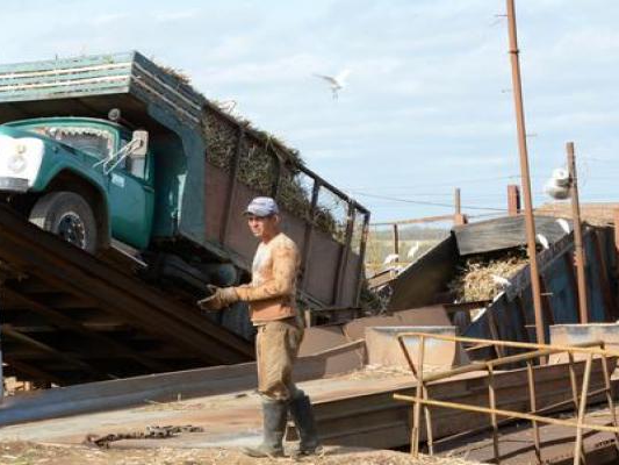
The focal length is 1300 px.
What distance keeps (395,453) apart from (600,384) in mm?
5403

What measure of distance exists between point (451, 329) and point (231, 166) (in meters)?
3.05

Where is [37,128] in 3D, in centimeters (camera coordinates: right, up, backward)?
(-279, 107, -1320)

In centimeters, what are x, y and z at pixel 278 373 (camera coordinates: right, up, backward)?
(-18, -82, -752)

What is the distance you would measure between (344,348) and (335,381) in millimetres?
922

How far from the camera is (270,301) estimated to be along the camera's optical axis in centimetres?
762

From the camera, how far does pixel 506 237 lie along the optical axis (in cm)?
1976

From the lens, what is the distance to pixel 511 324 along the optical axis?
55.8 ft

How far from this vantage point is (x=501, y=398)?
36.6 ft

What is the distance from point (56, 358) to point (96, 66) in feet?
12.0

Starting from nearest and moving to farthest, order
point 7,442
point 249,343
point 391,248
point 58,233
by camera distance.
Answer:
point 7,442 < point 58,233 < point 249,343 < point 391,248

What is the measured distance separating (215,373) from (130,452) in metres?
4.26

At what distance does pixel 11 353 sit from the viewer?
14.5m

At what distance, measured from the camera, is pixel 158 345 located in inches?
541

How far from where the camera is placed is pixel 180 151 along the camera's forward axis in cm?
1334

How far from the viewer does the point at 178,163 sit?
1339cm

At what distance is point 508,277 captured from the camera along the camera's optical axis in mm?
18489

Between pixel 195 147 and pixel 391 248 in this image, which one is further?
pixel 391 248

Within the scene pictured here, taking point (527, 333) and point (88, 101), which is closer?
point (88, 101)

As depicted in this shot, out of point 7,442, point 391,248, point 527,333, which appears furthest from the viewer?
point 391,248

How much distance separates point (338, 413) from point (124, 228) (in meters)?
4.75

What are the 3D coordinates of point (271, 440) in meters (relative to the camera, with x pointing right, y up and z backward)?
(-0.23, -1.22, -7.63)
